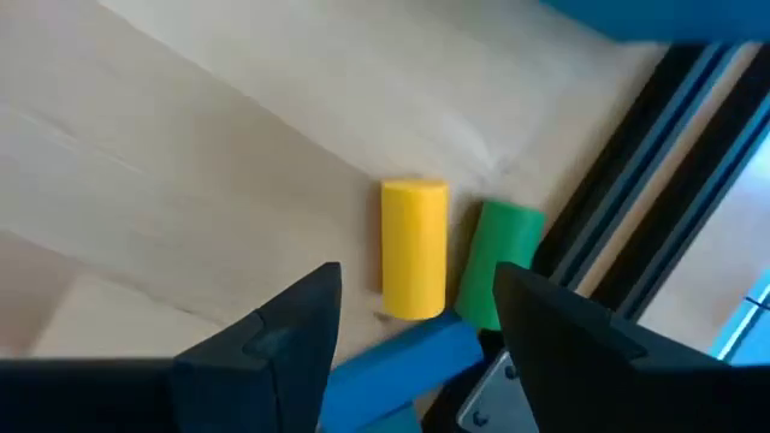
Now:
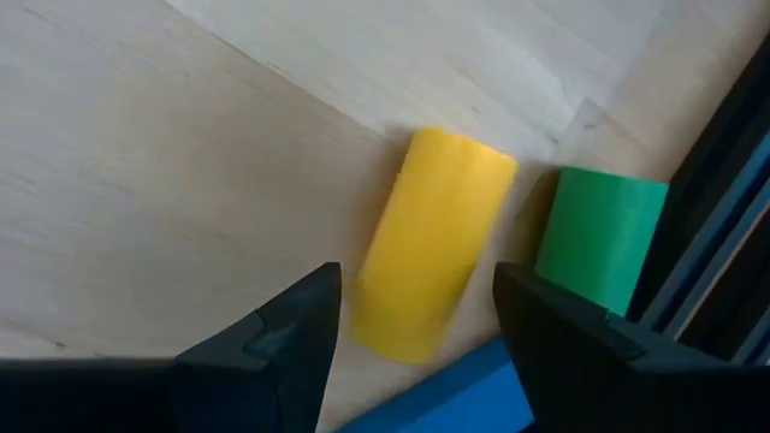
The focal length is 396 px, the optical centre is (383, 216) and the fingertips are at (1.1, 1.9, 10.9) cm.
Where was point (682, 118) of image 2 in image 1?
[572, 165]
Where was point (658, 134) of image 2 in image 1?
[554, 177]
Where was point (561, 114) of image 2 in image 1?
[486, 164]
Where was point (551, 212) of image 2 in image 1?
[476, 231]
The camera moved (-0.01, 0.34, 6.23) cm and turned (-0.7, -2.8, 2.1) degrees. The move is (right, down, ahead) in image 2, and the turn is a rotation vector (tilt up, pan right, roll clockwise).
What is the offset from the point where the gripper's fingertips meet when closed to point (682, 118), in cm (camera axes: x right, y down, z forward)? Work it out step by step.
In image 1: (572, 165)
Lens distortion: small
Without the rotation = (572, 165) rotated by (0.7, 2.8, -2.1) degrees = (595, 151)
Shift in x = 595 − 682 = -87 px
Pixels from centre = 595 − 383 = 212 px
Depth = (focal length × move right − pixels from centre × move ahead) / shift = (396 × (-0.01) − 212 × 6.23) / (-87) = (-3.96 − 1320.76) / (-87) = -1324.72 / (-87) = 15.2 cm
Right of the camera = (x − centre x) × depth / focal length = (682 − 383) × 15.2 / 396 = 11.5 cm
Down from the camera = (y − centre y) × depth / focal length = (118 − 216) × 15.2 / 396 = -3.8 cm
Offset = (right, down, depth) − fingertips = (11.5, -3.8, 15.2) − (1.1, 1.9, 10.9) = (10.4, -5.7, 4.3) cm
Would closing now pinch that exact spot? no
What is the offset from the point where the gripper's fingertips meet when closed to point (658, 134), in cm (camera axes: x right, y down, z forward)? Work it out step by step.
In image 1: (554, 177)
Lens distortion: small
Without the rotation = (554, 177) rotated by (0.7, 2.8, -2.1) degrees = (576, 164)
Shift in x = 576 − 658 = -82 px
Pixels from centre = 576 − 383 = 193 px
Depth = (focal length × move right − pixels from centre × move ahead) / shift = (396 × (-0.01) − 193 × 6.23) / (-82) = (-3.96 − 1202.39) / (-82) = -1206.35 / (-82) = 14.7 cm
Right of the camera ≈ 10.4 cm
Down from the camera ≈ -3.1 cm
Offset = (right, down, depth) − fingertips = (10.4, -3.1, 14.7) − (1.1, 1.9, 10.9) = (9.3, -5.0, 3.8) cm
Would closing now pinch that exact spot? no
